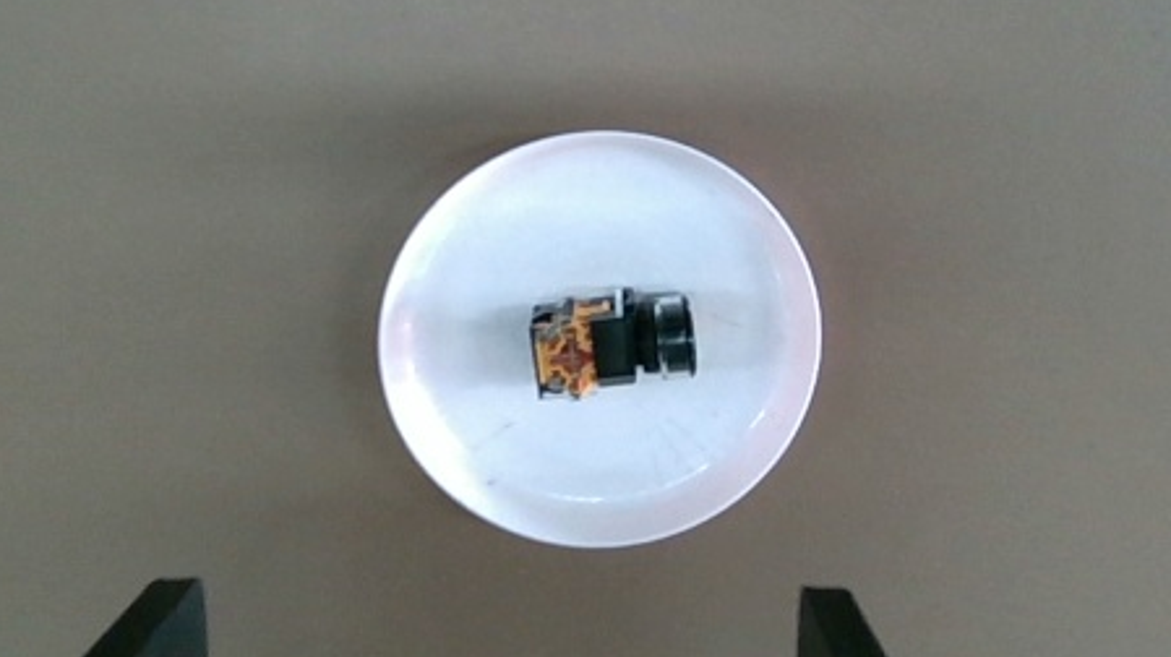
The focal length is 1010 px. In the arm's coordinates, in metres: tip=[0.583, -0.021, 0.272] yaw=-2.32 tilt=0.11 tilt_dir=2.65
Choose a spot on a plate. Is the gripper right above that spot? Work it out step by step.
Plate: at (504, 264)
Where the gripper would land: (526, 243)
Gap right in the image ≈ -0.010 m
Gap up in the image ≈ -0.009 m
Image right, in the arm's axes = (cos(yaw), sin(yaw)) = (cos(-2.32), sin(-2.32)) = (-0.681, -0.732)
Image up, in the arm's axes = (-sin(yaw), cos(yaw)) = (0.732, -0.681)
Move = gap right * image right + gap up * image up = -0.010 * (-0.681, -0.732) + (-0.009) * (0.732, -0.681) = (0.000, 0.013) m
New position = tip + move = (0.583, -0.021) + (0.000, 0.013) = (0.583, -0.008) m
Length of the move = sqrt(0.000^2 + 0.013^2) = 0.013 m
Lined up (within 0.02 m)? 0.013 < 0.02, so yes
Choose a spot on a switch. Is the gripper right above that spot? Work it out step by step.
Switch: at (608, 340)
Where the gripper would land: (526, 243)
Gap right in the image ≈ 0.033 m
Gap up in the image ≈ -0.035 m
Image right, in the arm's axes = (cos(yaw), sin(yaw)) = (cos(-2.32), sin(-2.32)) = (-0.681, -0.732)
Image up, in the arm's axes = (-sin(yaw), cos(yaw)) = (0.732, -0.681)
Move = gap right * image right + gap up * image up = 0.033 * (-0.681, -0.732) + (-0.035) * (0.732, -0.681) = (-0.048, 0.000) m
New position = tip + move = (0.583, -0.021) + (-0.048, 0.000) = (0.535, -0.021) m
Length of the move = sqrt((-0.048)^2 + 0.000^2) = 0.048 m
Lined up (within 0.02 m)? 0.048 >= 0.02, so no
